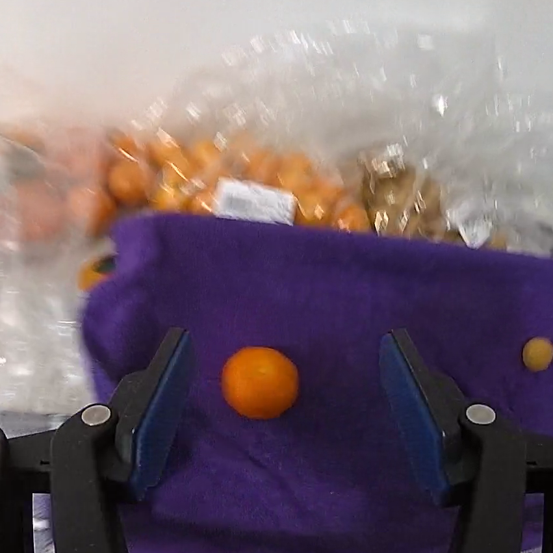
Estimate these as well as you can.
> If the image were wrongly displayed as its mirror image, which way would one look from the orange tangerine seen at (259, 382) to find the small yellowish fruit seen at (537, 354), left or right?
Left.
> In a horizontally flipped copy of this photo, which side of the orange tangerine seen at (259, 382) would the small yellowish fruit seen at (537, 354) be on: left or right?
Left.
